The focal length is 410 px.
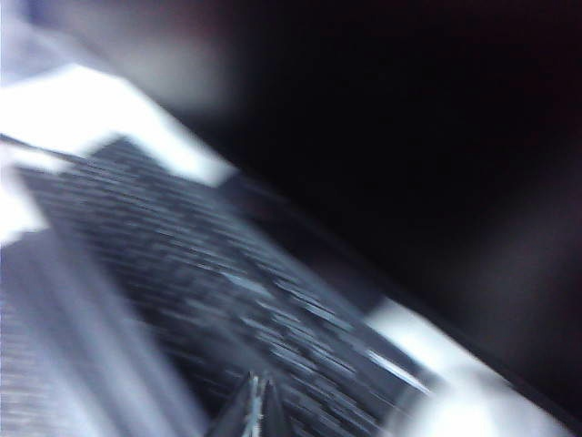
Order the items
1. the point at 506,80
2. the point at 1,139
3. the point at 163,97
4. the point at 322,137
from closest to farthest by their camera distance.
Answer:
the point at 506,80 < the point at 322,137 < the point at 163,97 < the point at 1,139

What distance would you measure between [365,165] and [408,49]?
6.6 centimetres

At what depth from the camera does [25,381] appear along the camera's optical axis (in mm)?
299

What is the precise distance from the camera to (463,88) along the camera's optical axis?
157mm

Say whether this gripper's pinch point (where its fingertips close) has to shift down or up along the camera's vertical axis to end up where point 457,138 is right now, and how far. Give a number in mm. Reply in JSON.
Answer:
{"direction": "up", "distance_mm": 69}

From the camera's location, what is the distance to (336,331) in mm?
353

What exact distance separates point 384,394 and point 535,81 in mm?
268

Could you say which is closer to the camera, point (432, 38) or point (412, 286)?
point (432, 38)

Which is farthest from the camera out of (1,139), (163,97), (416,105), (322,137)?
(1,139)

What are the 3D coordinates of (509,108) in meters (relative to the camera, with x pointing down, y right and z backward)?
(-0.039, 0.077, -0.151)

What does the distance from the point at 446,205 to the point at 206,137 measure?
0.183 meters

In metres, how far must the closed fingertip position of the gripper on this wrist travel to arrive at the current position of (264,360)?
0.253

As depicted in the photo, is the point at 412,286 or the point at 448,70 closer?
the point at 448,70

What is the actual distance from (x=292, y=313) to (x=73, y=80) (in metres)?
0.395

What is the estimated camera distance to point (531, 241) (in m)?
0.179

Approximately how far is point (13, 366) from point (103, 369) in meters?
0.063

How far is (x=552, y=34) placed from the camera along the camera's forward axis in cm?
12.9

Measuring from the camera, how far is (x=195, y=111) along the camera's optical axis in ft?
0.964

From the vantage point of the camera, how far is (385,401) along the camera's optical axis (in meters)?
0.329

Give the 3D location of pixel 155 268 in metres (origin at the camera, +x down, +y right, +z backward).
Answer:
(0.045, -0.126, -0.370)

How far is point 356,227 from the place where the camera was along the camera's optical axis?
9.87 inches

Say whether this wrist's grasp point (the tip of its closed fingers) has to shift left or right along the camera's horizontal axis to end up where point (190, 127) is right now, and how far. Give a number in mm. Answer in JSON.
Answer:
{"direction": "left", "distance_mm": 71}

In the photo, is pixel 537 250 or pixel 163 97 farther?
pixel 163 97

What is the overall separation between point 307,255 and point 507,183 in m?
0.242

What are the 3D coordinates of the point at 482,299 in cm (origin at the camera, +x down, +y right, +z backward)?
(4.4, 9.9, -22.1)

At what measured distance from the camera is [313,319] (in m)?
0.356

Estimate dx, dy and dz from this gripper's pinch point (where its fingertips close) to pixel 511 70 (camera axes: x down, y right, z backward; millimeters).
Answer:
(-87, 83, -47)
